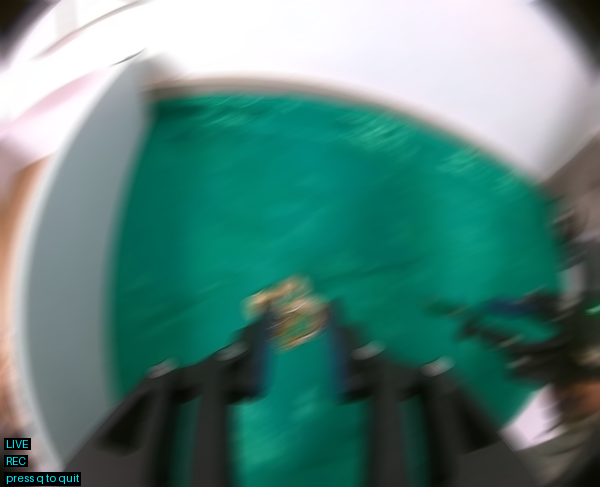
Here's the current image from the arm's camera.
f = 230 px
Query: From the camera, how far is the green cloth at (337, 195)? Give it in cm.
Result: 20.6
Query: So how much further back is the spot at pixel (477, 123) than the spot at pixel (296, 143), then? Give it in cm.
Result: 5.4
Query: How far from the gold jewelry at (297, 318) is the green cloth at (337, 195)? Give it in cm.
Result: 13.0
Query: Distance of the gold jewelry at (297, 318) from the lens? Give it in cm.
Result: 11.3
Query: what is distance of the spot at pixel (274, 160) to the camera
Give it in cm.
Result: 20.8
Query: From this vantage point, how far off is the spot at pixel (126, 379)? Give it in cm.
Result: 11.5
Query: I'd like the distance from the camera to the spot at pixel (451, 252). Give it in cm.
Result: 21.0
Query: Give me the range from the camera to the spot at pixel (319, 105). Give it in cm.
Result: 23.6
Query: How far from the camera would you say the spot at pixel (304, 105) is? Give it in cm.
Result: 23.3
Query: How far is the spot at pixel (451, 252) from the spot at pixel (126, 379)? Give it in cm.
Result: 32.0
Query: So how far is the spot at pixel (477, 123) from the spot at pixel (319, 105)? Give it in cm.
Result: 30.4
